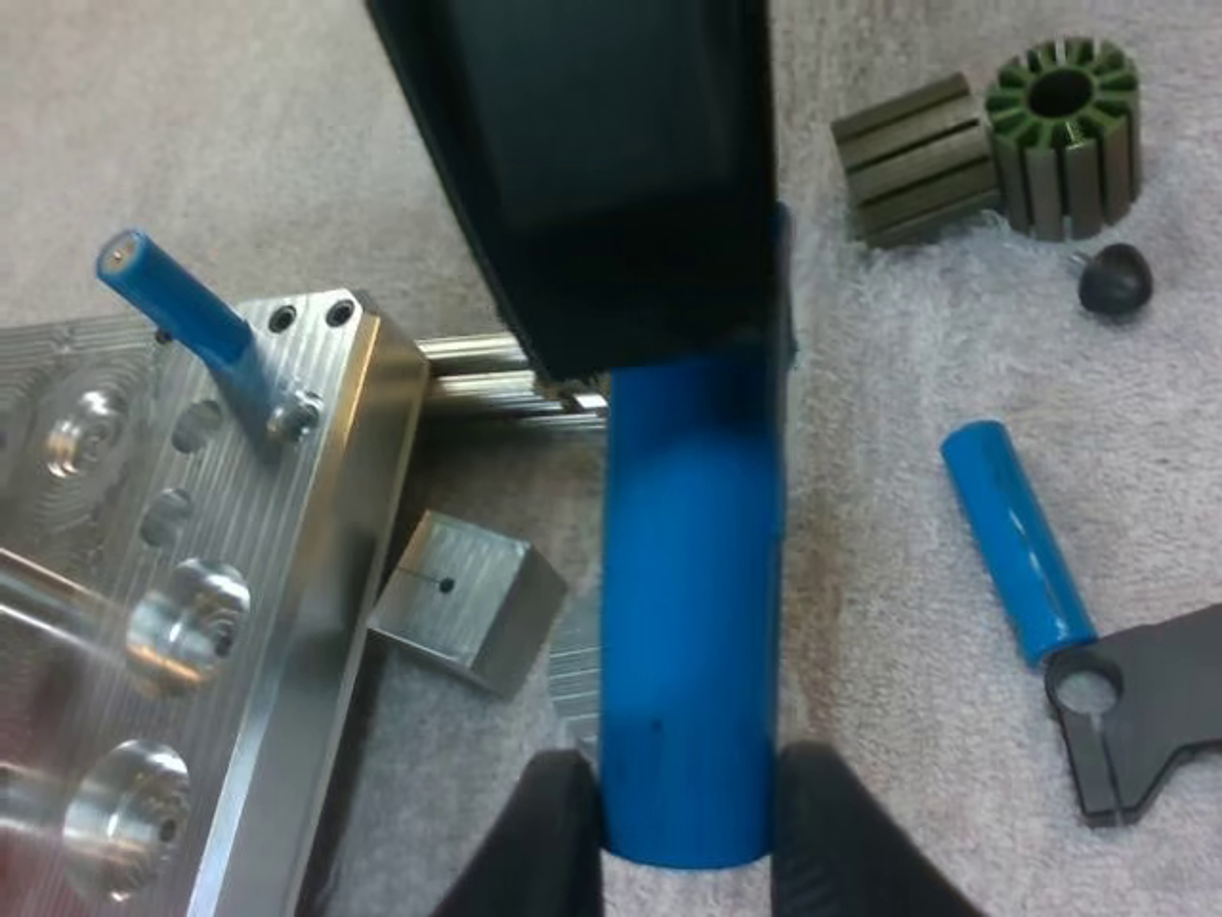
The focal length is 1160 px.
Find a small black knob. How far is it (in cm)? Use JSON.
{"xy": [1116, 281], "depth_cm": 31.6}
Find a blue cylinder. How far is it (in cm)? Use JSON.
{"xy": [688, 612], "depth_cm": 9.3}
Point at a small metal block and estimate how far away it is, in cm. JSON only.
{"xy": [459, 604], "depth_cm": 32.9}
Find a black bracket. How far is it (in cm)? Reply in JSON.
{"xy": [1146, 709], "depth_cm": 26.6}
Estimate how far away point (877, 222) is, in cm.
34.7
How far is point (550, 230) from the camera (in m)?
0.10
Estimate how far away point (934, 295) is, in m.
0.35
